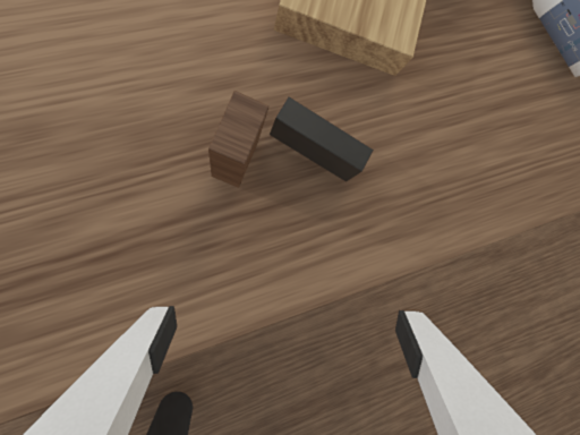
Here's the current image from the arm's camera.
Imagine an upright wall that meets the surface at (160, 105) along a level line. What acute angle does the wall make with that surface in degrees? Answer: 90
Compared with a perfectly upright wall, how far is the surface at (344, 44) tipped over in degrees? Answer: 0
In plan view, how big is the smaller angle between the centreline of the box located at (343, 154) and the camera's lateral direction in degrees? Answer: 29
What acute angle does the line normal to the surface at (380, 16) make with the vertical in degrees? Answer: 0
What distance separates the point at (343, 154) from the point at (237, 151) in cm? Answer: 11
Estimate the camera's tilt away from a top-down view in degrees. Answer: 13
